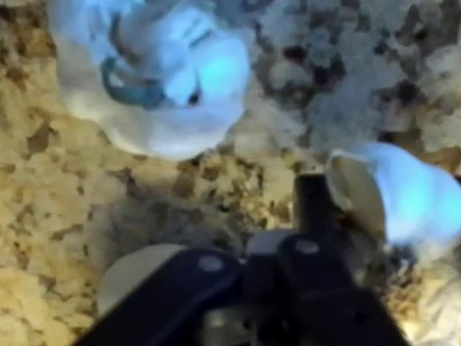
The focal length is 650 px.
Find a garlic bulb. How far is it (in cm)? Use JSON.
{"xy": [152, 64], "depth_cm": 15.6}
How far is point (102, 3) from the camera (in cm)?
16.0
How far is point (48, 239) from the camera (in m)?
0.217
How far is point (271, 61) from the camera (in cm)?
18.6
